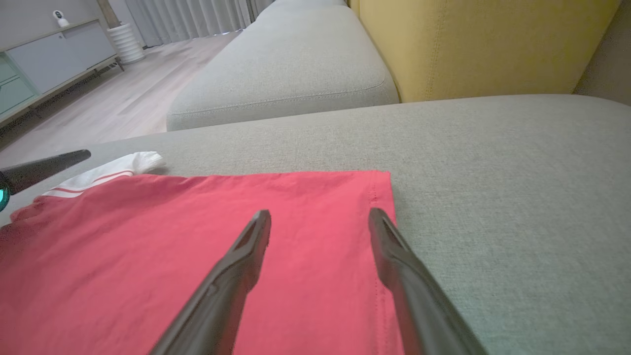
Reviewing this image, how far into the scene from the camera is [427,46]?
422mm

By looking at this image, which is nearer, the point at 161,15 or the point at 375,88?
the point at 375,88

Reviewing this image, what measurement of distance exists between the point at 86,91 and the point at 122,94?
2.150 feet

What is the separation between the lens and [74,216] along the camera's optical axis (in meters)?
0.241

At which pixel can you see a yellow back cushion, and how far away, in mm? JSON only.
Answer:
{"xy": [468, 44], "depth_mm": 387}

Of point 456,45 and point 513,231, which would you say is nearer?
point 513,231

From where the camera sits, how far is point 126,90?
1.934 meters

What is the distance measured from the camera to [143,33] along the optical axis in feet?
10.571

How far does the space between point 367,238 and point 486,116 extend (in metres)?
0.251

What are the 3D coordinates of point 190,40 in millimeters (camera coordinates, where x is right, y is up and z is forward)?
(-1704, 2132, 3221)

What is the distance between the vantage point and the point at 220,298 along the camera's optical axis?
0.067 metres

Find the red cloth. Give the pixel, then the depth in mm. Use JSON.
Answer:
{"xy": [147, 246], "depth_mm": 204}

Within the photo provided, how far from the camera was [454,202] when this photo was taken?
0.199 metres

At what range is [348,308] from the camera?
0.148m

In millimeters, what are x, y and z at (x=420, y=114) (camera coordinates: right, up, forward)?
(141, 111, 323)

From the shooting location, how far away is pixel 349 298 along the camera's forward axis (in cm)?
15.2

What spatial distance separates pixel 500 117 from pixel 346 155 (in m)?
0.201

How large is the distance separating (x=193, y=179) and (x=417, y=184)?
218 millimetres

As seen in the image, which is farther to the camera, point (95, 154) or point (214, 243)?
point (95, 154)
